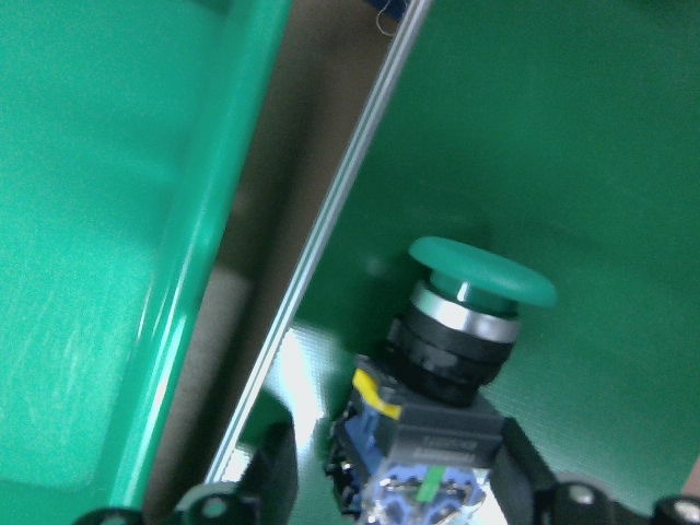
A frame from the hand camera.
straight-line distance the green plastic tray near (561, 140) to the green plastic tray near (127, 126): 6 in.
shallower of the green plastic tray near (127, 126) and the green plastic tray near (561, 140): The green plastic tray near (561, 140).
